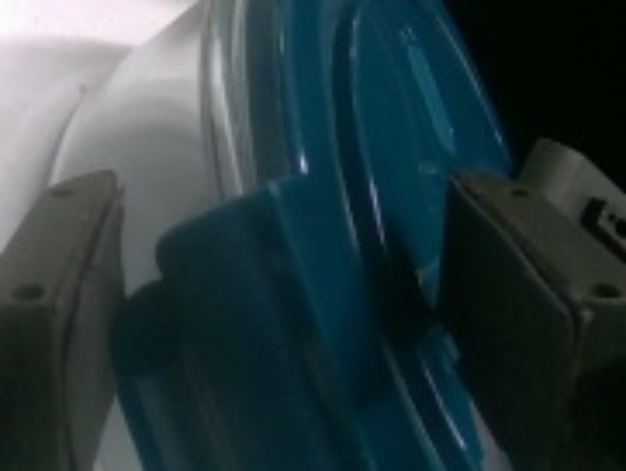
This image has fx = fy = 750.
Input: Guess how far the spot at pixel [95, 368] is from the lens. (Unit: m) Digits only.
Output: 0.079
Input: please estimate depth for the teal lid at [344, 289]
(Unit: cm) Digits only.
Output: 8.3
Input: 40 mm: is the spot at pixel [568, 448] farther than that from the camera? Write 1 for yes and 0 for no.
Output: 1
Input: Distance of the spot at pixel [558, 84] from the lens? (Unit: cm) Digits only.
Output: 116.0
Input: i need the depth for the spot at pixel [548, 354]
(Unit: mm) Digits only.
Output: 78
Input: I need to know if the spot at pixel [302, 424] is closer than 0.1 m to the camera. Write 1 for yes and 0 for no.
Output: 1
